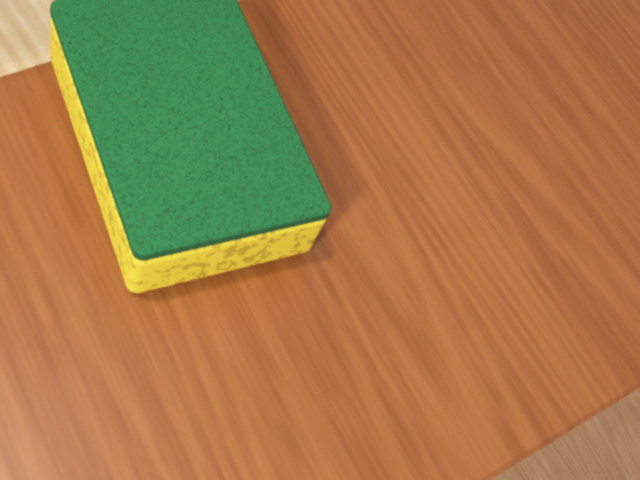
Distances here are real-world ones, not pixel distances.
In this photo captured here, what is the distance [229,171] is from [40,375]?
3.61 inches

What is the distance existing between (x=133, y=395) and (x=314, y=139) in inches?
5.22

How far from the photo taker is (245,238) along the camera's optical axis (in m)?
0.280

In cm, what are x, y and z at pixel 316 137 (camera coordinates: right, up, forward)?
(-0.1, 4.3, 34.2)

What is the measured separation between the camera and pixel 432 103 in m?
0.370

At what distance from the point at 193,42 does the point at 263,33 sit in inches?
2.45

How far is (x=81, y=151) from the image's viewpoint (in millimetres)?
308

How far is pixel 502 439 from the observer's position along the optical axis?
296mm

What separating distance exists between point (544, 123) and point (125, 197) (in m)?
0.210

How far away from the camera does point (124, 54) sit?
296 millimetres

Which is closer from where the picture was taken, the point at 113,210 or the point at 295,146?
the point at 113,210

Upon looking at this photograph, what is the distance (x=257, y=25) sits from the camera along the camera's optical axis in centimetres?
36.5

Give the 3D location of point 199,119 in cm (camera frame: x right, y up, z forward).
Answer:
(-4.3, 4.3, 29.1)

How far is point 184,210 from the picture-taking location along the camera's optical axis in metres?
0.271

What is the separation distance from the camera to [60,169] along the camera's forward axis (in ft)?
0.988

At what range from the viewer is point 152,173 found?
0.900 ft

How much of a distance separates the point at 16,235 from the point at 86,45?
7.2cm

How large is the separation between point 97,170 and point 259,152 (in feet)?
0.187

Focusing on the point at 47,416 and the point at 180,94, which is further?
the point at 180,94

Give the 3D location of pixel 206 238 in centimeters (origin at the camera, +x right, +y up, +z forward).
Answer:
(-3.7, 0.0, 26.8)
